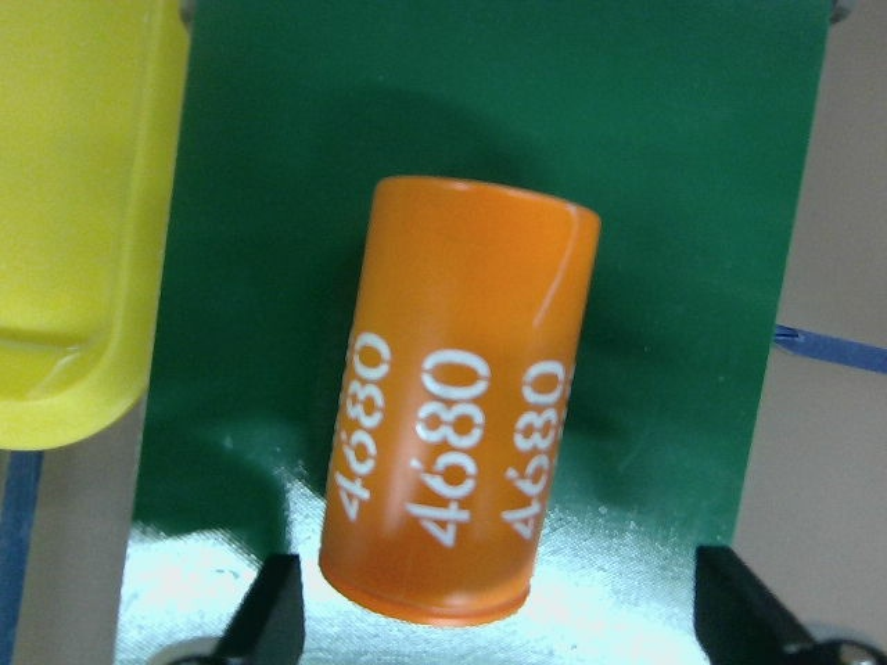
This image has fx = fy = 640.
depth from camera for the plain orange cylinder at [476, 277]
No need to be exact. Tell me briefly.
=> 12 centimeters from the camera.
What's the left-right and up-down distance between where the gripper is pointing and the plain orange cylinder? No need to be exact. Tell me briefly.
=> 1 centimeter left and 7 centimeters up.
